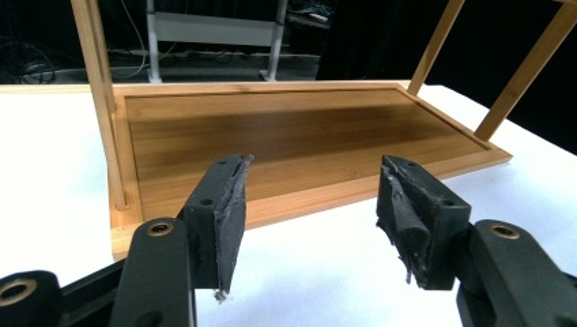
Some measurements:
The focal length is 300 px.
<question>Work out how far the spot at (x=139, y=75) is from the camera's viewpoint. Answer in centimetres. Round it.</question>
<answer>Around 175 centimetres</answer>
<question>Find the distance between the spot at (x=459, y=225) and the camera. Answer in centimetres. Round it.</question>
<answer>Around 7 centimetres</answer>
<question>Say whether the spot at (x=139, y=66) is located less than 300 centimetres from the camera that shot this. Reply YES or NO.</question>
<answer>YES</answer>
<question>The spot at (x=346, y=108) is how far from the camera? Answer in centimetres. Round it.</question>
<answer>Around 41 centimetres</answer>
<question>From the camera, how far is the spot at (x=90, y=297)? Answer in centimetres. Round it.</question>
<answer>Around 6 centimetres</answer>
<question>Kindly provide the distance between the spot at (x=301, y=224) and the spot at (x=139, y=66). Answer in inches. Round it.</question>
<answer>Around 78 inches</answer>
